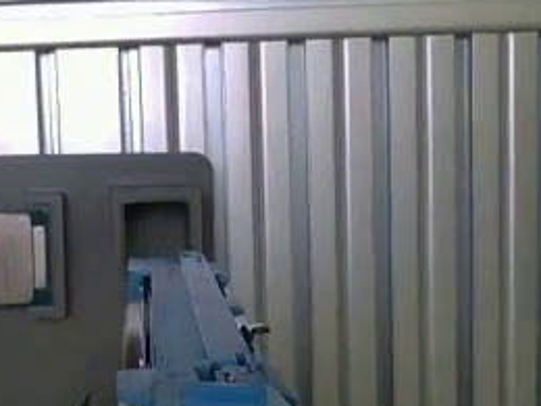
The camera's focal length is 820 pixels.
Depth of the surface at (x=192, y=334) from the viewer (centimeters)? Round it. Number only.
15
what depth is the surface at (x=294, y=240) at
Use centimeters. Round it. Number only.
40
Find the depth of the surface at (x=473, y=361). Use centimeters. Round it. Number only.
42
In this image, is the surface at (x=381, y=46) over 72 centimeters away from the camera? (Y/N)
N
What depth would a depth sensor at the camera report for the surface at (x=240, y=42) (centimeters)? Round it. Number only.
39
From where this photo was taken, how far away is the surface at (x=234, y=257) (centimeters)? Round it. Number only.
40
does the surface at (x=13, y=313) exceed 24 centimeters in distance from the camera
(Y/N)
Y
